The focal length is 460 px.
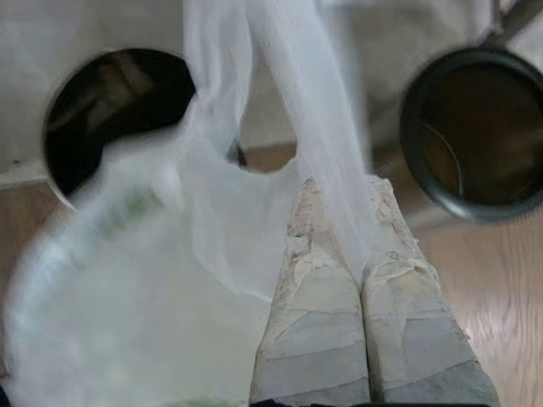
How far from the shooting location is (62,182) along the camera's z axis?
500mm

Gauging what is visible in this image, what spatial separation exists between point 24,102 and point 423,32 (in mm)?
708

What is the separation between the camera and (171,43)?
31.83 inches

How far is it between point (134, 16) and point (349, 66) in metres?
0.383

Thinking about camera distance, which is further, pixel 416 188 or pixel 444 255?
pixel 444 255

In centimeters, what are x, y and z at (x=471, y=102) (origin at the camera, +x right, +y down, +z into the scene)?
(26.7, -13.5, 59.7)

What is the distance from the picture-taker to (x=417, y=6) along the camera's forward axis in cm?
85.7

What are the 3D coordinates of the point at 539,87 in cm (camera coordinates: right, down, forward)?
(31.9, -13.8, 52.4)

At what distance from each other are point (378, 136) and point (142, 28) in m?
0.480

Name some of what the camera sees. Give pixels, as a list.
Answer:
- trash bag [134,311]

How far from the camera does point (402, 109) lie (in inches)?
19.55

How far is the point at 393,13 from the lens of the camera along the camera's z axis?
33.54 inches

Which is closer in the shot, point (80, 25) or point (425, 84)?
point (425, 84)

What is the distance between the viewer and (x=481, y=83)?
0.553 meters

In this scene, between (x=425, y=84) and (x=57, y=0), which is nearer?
(x=425, y=84)

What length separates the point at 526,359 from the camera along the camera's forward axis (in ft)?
2.554

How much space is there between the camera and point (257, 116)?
805 millimetres

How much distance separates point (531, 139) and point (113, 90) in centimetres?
50.9
